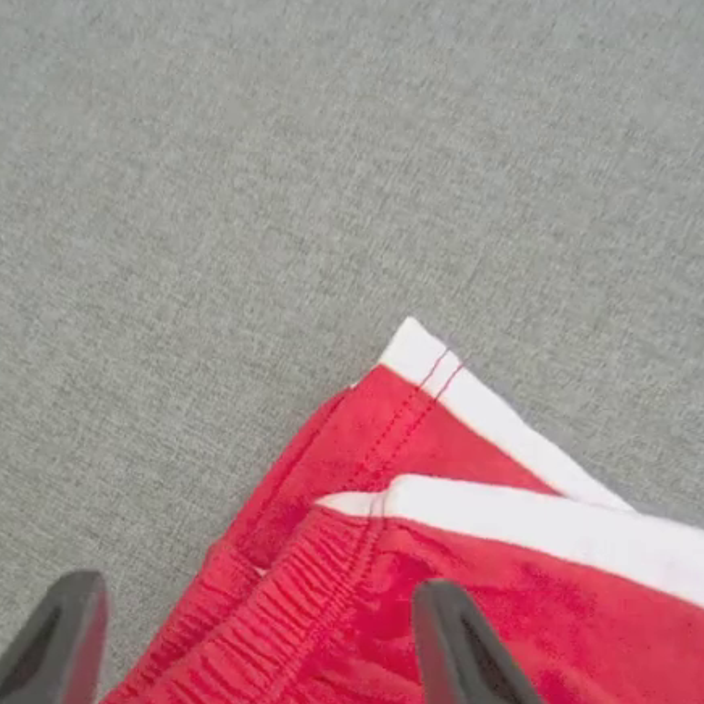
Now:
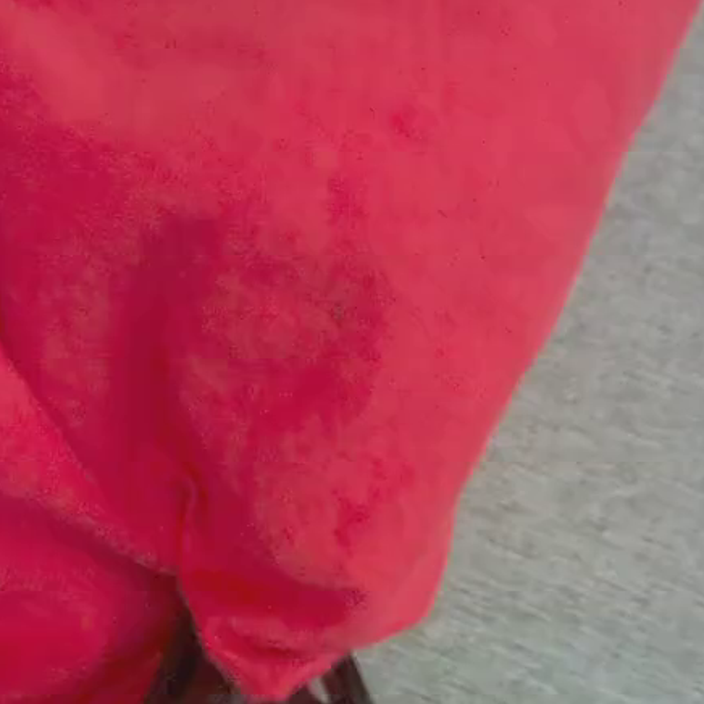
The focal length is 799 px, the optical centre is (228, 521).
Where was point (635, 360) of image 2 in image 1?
out of view
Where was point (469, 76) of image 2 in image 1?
out of view
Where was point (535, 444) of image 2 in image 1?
out of view
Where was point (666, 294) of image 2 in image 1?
out of view
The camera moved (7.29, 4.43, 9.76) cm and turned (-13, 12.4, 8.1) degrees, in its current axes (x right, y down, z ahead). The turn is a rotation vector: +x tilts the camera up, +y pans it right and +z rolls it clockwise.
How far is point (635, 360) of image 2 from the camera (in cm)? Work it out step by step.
In image 1: out of view, so can't triangulate
Estimated depth ≈ 10.7 cm
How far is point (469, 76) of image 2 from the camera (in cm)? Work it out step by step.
In image 1: out of view, so can't triangulate
Estimated depth ≈ 8.8 cm
